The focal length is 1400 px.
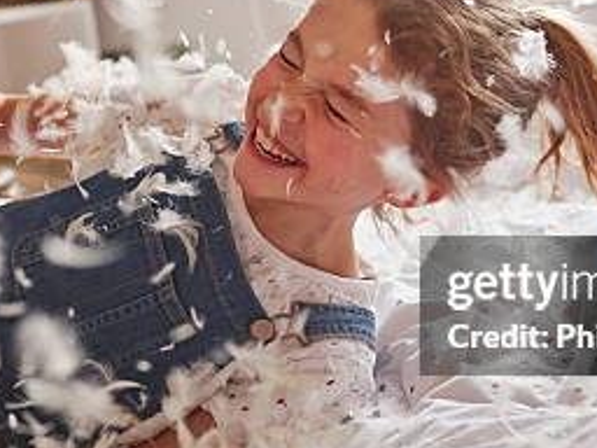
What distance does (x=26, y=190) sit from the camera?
2.57m

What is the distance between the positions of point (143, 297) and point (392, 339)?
0.84 feet

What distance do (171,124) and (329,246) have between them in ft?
0.69

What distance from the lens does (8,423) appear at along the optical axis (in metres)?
1.16

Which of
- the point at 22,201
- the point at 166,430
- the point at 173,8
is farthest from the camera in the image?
the point at 173,8

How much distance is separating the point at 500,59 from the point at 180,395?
412 millimetres

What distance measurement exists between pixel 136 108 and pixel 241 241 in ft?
0.68

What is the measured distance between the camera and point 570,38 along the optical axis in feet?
4.18

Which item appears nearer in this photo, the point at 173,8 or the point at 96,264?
the point at 96,264

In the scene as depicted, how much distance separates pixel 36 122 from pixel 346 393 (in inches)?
18.8

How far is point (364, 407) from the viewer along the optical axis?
1.21m

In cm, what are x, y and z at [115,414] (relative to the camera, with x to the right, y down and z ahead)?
(-15, 16, 116)

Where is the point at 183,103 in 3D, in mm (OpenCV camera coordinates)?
(-117, -122, 1414)

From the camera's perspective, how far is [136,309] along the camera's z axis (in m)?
1.26

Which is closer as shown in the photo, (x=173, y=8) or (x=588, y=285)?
(x=588, y=285)

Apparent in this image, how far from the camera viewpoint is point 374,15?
122cm

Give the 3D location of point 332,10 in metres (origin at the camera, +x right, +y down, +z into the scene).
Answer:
(0.03, -0.19, 1.24)

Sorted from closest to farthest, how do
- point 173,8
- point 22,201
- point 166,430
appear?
point 166,430 → point 22,201 → point 173,8

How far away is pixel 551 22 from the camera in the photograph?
1276mm

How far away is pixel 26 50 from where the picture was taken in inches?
114

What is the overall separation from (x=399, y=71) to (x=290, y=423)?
32 cm

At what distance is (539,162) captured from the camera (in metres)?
1.30

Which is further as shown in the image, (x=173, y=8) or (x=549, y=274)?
(x=173, y=8)
